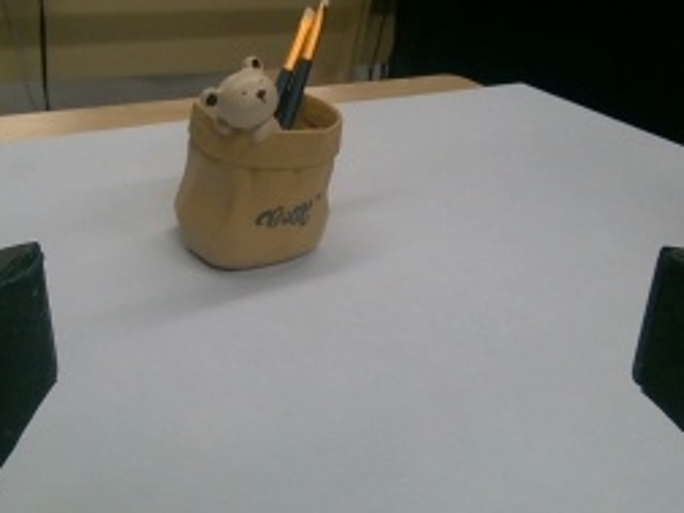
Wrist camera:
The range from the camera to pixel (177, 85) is 90.9 in.
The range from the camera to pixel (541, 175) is 19.5 in.
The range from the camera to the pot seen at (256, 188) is 11.1 in.
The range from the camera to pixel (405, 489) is 8.5 in.
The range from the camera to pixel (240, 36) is 69.3 in.
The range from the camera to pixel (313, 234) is 12.7 in.
